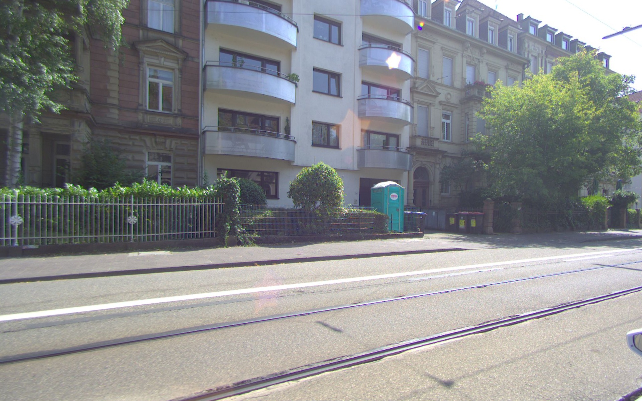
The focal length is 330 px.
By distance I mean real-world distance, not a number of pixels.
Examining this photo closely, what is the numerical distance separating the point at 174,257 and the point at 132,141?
896 centimetres

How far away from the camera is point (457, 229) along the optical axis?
17318 millimetres

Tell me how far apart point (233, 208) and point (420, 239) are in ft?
23.7

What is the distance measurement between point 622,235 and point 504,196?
20.5 feet

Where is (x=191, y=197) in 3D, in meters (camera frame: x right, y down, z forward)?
(-4.21, -0.16, 10.51)

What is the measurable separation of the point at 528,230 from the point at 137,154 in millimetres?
20323

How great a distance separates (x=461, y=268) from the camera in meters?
7.57

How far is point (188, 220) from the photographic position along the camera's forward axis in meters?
11.8

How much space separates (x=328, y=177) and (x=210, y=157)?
669 cm

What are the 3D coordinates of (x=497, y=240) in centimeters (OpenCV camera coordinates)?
(750, 155, 1417)

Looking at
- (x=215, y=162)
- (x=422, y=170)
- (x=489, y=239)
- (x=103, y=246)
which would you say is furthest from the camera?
(x=422, y=170)

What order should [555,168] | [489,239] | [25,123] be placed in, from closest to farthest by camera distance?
[25,123] → [489,239] → [555,168]

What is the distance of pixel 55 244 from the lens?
8.40m

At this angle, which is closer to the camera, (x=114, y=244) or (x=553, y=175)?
(x=114, y=244)

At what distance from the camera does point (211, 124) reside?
15.7 m

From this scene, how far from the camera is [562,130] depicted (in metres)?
18.4

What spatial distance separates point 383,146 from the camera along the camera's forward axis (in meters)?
22.7

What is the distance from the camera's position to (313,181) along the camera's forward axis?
477 inches

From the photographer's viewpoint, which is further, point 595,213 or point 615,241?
point 595,213

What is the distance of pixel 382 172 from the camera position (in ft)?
68.8

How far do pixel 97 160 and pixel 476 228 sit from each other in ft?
55.5

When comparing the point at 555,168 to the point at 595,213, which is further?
the point at 595,213

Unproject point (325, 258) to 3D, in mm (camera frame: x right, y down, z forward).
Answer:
(43, 1419, 8824)
